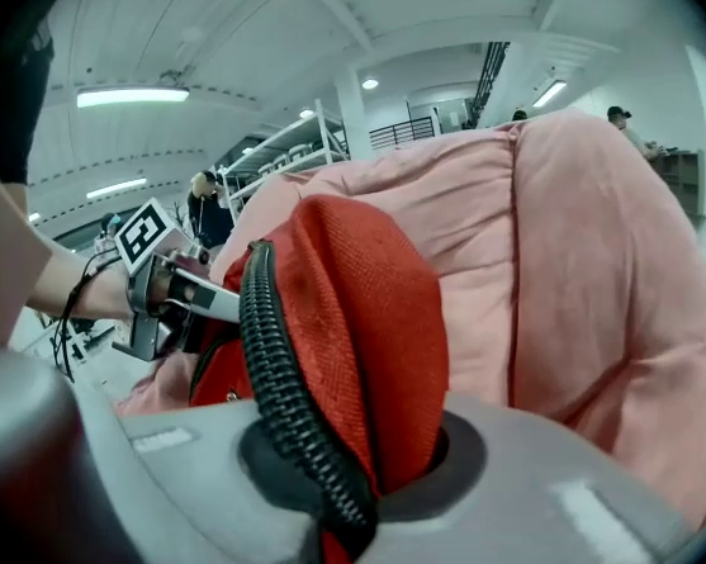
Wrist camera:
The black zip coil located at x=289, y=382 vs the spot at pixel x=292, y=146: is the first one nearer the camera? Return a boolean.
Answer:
true
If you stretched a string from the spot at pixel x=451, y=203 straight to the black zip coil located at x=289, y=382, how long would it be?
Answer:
24.8 cm
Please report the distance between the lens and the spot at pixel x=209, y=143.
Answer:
285.6 cm
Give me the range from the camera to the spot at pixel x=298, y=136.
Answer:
201.7 cm
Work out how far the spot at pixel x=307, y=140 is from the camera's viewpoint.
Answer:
215.3 cm
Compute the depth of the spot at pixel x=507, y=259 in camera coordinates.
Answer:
19.0 cm
